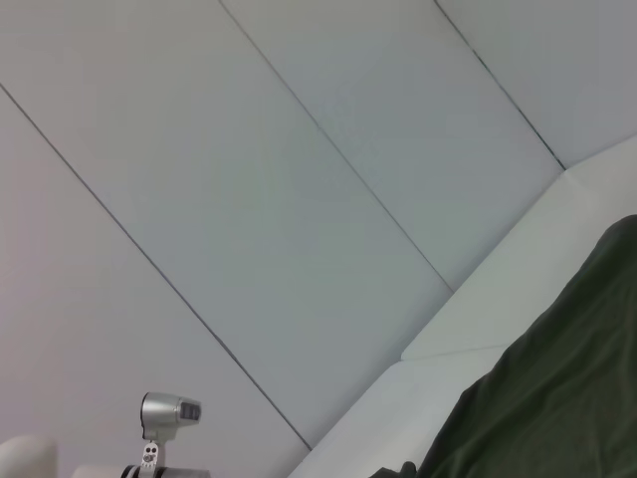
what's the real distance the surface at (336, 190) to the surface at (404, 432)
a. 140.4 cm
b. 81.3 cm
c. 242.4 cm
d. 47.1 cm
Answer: d.
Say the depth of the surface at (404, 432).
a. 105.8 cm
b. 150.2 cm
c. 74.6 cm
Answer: c.
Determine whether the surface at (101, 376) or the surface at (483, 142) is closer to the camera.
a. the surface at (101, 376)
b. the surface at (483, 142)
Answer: a.
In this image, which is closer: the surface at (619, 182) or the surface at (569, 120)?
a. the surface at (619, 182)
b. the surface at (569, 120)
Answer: a.
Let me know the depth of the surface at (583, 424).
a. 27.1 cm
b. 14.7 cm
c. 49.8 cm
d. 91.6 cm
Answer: c.
